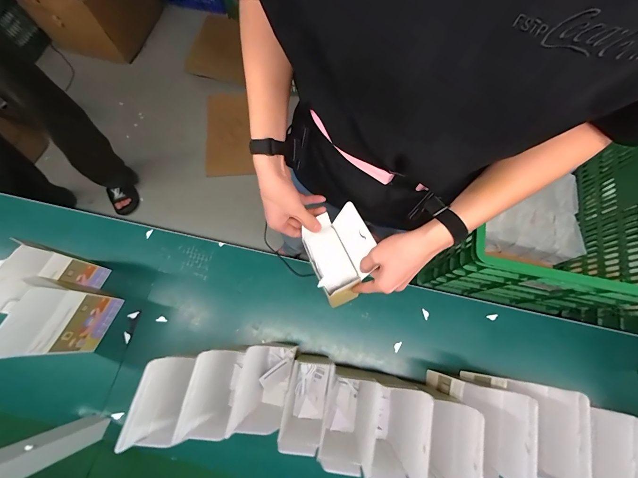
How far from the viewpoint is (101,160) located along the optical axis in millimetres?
1354

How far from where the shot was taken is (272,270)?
0.710 meters

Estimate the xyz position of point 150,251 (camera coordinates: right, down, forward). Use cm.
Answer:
(-39.1, 2.8, 69.9)

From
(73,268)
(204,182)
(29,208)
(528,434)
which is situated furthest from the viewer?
(204,182)

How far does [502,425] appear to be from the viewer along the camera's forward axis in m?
0.464

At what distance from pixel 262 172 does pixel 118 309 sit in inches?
18.87

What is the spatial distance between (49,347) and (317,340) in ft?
1.601

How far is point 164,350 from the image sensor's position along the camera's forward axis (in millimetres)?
648

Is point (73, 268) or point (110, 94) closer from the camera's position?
point (73, 268)

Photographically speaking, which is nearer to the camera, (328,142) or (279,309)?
(328,142)

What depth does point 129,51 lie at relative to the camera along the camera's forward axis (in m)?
1.683

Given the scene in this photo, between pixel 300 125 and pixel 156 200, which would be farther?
pixel 156 200

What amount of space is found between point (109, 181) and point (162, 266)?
999 mm

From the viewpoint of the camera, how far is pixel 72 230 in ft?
2.319

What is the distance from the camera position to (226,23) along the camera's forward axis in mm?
1808

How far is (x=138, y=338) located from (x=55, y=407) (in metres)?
0.321

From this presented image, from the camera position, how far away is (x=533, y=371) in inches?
34.10

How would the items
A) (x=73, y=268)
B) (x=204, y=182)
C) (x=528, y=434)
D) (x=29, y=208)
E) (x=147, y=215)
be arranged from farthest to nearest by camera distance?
(x=204, y=182) → (x=147, y=215) → (x=29, y=208) → (x=73, y=268) → (x=528, y=434)

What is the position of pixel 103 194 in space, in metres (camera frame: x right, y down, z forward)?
(-1.190, -0.246, 1.662)

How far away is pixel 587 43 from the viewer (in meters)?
0.185

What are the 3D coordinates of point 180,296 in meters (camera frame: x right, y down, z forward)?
(-0.313, 0.129, 0.681)

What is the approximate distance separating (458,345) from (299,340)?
1.124ft

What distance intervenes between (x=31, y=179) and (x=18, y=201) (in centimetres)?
68.7
